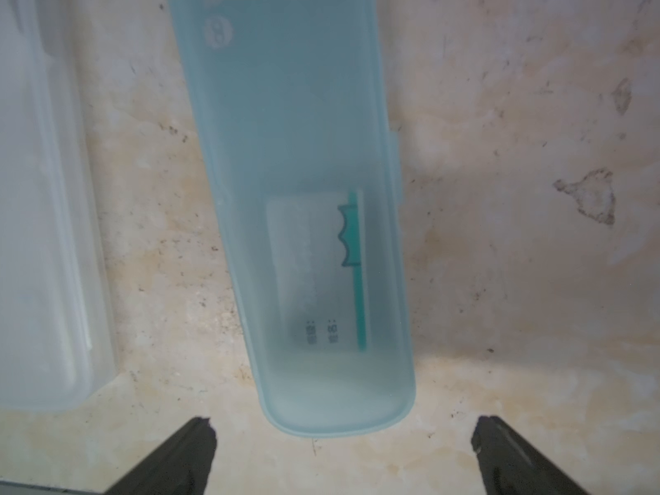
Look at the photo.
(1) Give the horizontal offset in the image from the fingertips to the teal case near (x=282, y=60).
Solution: left by 2.6 cm
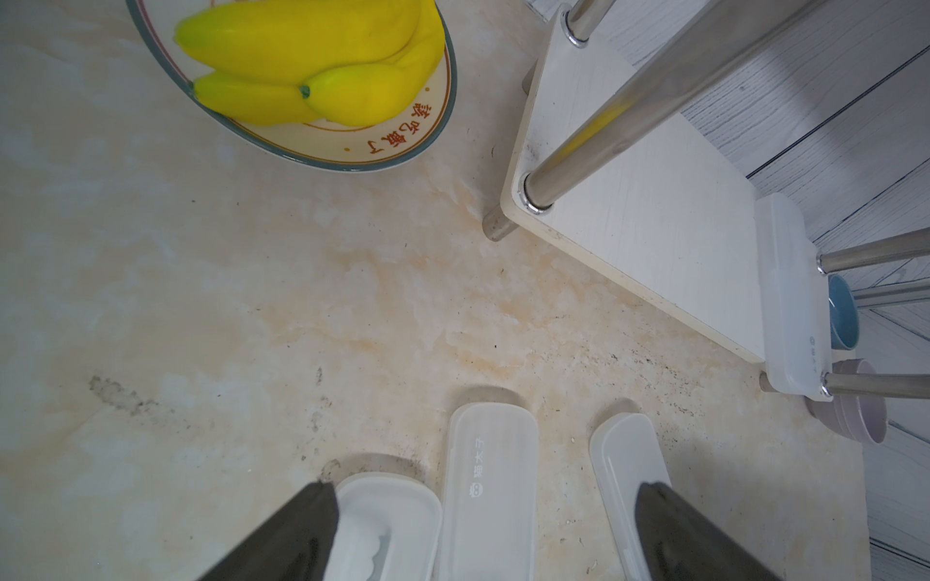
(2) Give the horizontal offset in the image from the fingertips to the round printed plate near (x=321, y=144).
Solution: left by 10.4 cm
